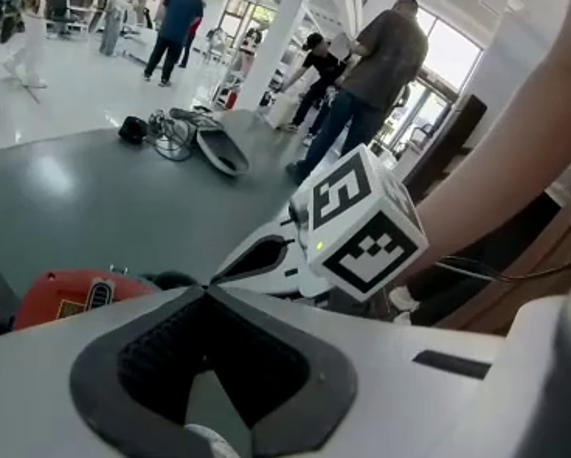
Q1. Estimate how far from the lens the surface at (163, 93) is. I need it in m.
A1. 2.53 meters.

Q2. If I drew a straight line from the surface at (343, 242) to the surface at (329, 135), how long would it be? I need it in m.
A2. 1.77 meters.

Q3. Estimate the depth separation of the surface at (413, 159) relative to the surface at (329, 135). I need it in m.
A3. 0.31 meters.

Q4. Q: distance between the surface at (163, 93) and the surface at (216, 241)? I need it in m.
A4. 2.70 meters.

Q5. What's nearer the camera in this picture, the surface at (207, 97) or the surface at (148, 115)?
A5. The surface at (148, 115).

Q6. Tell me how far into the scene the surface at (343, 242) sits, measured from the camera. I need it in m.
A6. 0.16 meters.

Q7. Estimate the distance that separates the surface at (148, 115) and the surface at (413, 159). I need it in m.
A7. 2.63 meters.

